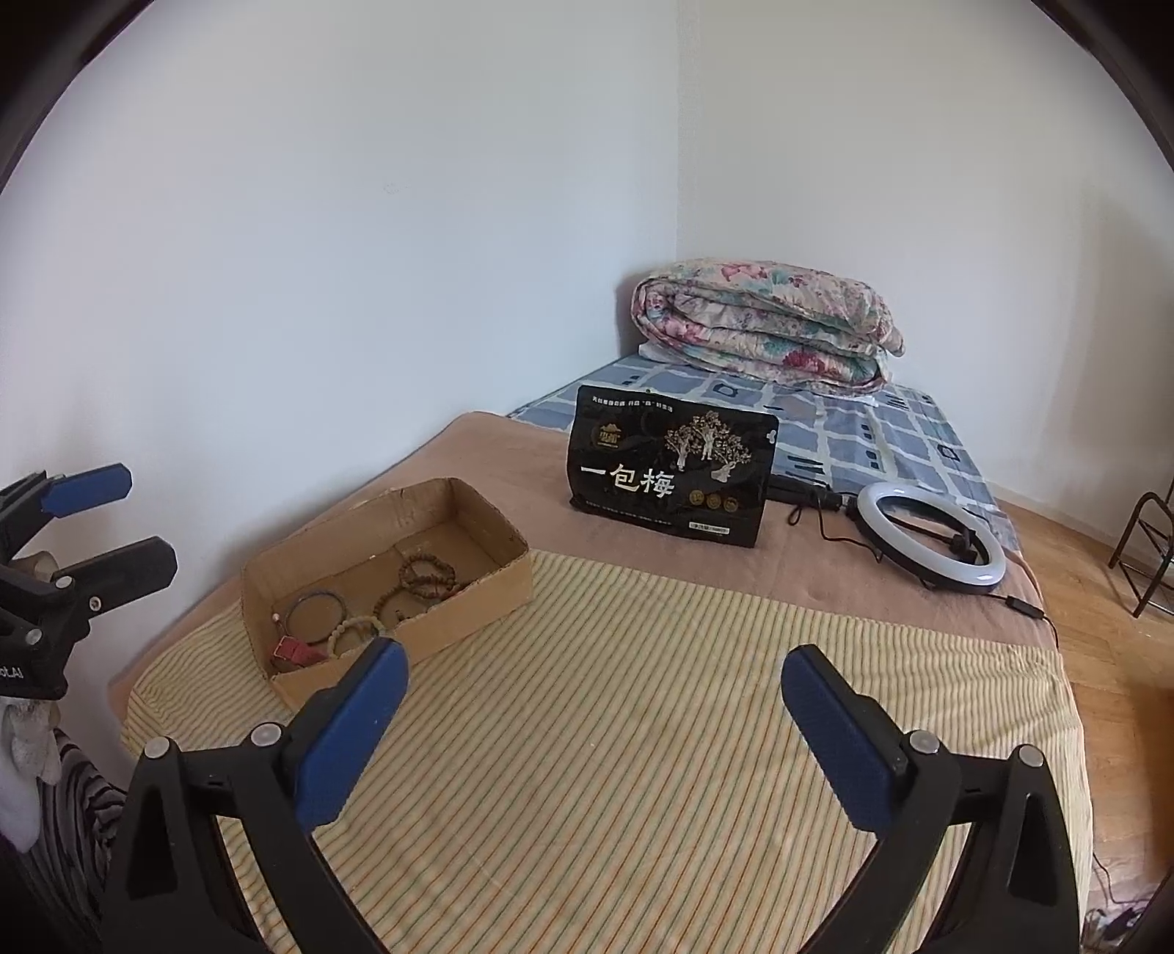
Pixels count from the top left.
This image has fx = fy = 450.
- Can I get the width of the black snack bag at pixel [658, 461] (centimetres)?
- Around 15.1 centimetres, I'd say.
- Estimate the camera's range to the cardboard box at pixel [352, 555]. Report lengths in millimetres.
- Depth: 437 millimetres.
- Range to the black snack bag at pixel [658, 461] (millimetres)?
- 509 millimetres from the camera.
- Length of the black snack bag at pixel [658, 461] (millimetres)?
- Around 231 millimetres long.
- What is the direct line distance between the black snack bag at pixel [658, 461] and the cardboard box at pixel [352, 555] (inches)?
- 14.0 inches or so.
